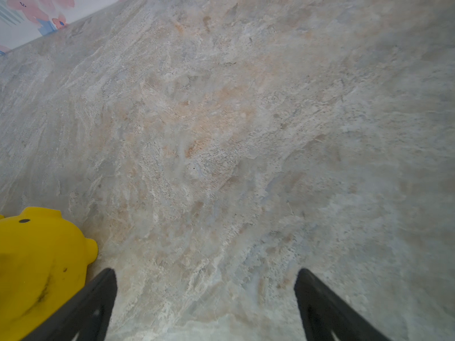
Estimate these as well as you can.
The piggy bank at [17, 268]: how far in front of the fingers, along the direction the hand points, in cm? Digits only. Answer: 4.3
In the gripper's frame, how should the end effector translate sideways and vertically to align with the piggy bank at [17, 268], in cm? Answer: left 15.8, down 5.0
